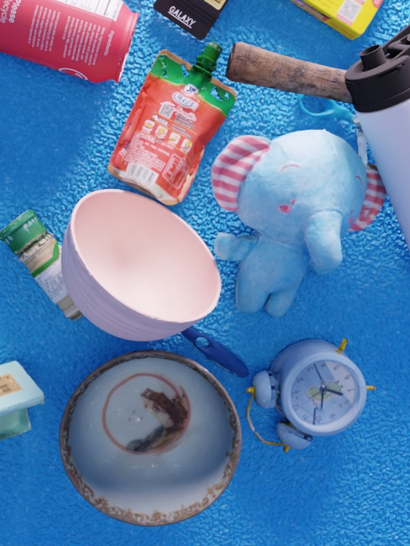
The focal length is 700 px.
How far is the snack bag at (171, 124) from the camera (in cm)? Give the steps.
Opposite edges: (215, 42), (137, 190)
Actual size ≈ 15.5 cm
Size in the image = sqrt((215 - 137)^2 + (190 - 42)^2) = 167 px
Distance from the camera = focal length * actual size / size in the image = 700 * 15.5 / 167 = 65.0 cm
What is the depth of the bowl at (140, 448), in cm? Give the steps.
Opposite edges: (59, 438), (242, 438)
Actual size ≈ 17.1 cm
Size in the image = 242 - 59 = 183 px
Distance from the camera = focal length * actual size / size in the image = 700 * 17.1 / 183 = 65.4 cm
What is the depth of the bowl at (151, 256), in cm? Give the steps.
Opposite edges: (62, 271), (219, 271)
Actual size ≈ 14.1 cm
Size in the image = 219 - 62 = 157 px
Distance from the camera = focal length * actual size / size in the image = 700 * 14.1 / 157 = 62.9 cm
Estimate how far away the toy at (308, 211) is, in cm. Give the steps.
Opposite edges: (284, 134), (284, 314)
Actual size ≈ 16.3 cm
Size in the image = 314 - 134 = 180 px
Distance from the camera = focal length * actual size / size in the image = 700 * 16.3 / 180 = 63.4 cm
